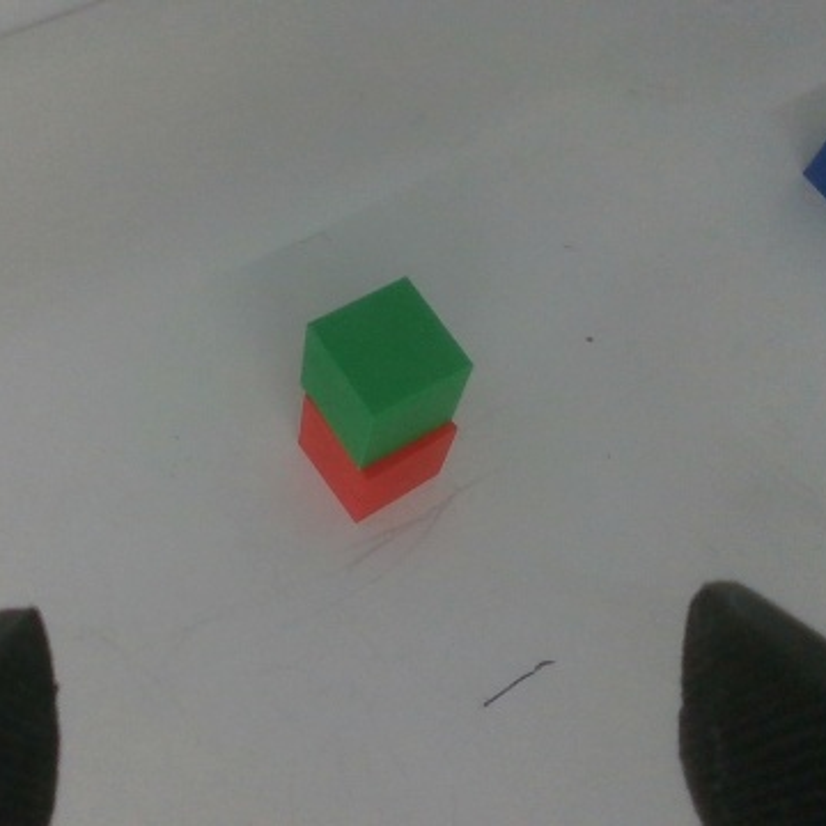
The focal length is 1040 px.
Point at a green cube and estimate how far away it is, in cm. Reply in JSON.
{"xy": [386, 365], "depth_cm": 40.9}
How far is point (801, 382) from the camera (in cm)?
54.8
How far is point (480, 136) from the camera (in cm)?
62.3
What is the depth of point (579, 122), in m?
0.632
